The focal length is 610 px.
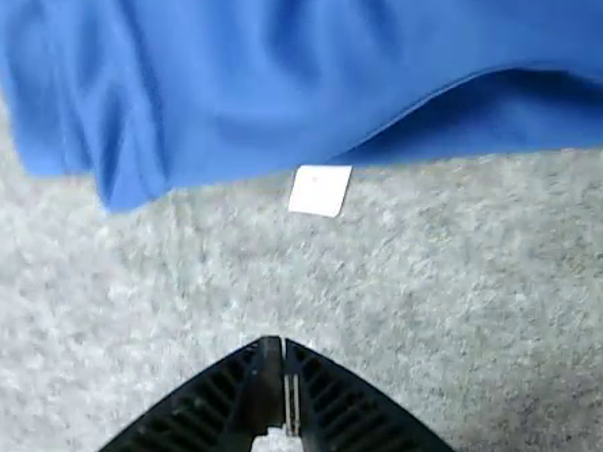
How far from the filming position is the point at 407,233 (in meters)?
0.180

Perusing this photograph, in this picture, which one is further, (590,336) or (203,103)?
(590,336)

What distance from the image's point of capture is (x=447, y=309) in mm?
191

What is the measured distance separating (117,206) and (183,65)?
37 millimetres

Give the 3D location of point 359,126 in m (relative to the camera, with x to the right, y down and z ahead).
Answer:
(0.014, -0.023, 0.147)

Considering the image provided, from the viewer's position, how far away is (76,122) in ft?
0.500

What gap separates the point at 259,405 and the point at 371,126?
2.72 inches

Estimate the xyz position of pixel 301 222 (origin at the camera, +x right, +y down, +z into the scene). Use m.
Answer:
(0.000, -0.001, 0.179)

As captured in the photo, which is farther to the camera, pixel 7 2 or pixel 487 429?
pixel 487 429

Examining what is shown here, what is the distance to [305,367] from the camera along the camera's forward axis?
0.398ft

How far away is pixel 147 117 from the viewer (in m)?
0.146

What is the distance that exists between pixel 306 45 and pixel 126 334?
0.352ft

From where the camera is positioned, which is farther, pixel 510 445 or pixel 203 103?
pixel 510 445

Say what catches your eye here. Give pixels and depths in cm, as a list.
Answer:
- small white tag [320,188]: 17.4 cm

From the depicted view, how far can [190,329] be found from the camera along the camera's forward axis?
0.635 feet

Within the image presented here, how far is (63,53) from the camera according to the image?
147 mm

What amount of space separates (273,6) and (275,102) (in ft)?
0.069

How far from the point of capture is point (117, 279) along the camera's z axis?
186mm
